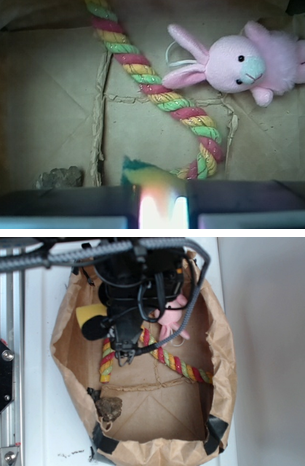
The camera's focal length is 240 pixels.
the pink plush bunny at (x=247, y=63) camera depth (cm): 15
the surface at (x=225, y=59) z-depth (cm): 16
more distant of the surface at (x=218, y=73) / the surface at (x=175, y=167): surface at (x=175, y=167)
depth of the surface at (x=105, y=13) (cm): 18
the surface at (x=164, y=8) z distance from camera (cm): 19
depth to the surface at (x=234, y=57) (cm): 15
